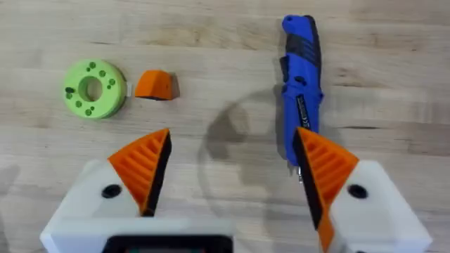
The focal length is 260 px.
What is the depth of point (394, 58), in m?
0.367
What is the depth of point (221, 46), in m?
0.382
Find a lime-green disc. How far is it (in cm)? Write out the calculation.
Pixel: (89, 69)
Opposite edges: (94, 59), (94, 118)
Apparent size = 118 - 59 = 59 px
Physical size ≈ 8.6 cm
Distance = focal length × physical size / apparent size = 260 × 8.6 / 59 = 37.9 cm
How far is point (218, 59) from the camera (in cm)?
38.3
